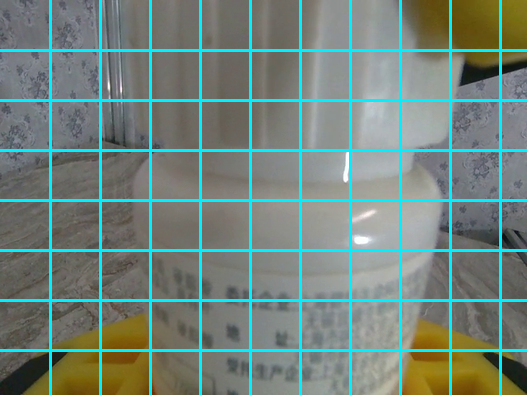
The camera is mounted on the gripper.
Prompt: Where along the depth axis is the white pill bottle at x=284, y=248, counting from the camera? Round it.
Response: 4 cm.

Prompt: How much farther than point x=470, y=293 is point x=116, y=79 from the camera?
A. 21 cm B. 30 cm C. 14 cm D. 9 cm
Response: A

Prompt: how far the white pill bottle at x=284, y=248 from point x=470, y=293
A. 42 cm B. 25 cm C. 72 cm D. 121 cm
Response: A

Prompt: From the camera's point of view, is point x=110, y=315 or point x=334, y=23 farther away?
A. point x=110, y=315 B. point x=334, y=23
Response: A

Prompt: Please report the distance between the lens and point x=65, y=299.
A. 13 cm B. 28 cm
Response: B

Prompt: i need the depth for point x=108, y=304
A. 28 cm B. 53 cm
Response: A

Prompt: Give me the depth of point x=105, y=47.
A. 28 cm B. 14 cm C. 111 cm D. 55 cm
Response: D

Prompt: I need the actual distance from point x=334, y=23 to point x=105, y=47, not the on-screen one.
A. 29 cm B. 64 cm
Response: B

